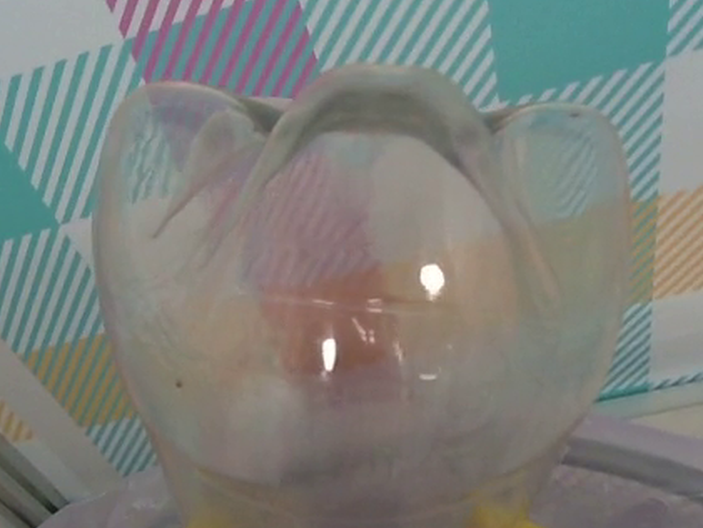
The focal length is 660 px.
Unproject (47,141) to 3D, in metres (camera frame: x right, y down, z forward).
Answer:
(-0.164, -0.066, 0.354)

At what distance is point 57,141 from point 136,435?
0.835ft

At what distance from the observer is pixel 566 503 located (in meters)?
0.164

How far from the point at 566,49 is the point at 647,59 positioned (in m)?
0.044

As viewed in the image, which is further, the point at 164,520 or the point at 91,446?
the point at 91,446

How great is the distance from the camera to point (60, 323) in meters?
0.433

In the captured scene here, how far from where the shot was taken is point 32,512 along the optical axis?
521 millimetres

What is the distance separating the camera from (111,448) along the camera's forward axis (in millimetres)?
517

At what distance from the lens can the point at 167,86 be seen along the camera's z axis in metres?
0.333

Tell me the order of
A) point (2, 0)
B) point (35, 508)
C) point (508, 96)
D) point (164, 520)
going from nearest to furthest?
point (164, 520)
point (2, 0)
point (508, 96)
point (35, 508)

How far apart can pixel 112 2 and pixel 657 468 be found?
299 millimetres

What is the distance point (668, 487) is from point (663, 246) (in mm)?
309

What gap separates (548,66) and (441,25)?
0.202ft

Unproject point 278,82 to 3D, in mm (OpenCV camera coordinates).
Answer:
(-38, -93, 344)

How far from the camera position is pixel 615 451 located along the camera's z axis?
0.159m

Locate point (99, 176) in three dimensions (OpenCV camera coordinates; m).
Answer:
(-0.139, -0.048, 0.363)

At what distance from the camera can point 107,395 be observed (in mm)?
479

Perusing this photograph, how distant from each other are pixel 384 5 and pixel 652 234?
0.225m

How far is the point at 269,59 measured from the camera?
1.103 feet

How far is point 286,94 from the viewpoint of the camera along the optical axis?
348 mm

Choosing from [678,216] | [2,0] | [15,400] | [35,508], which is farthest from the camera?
[35,508]

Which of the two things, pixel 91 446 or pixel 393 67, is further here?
pixel 91 446

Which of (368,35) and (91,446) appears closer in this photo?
(368,35)
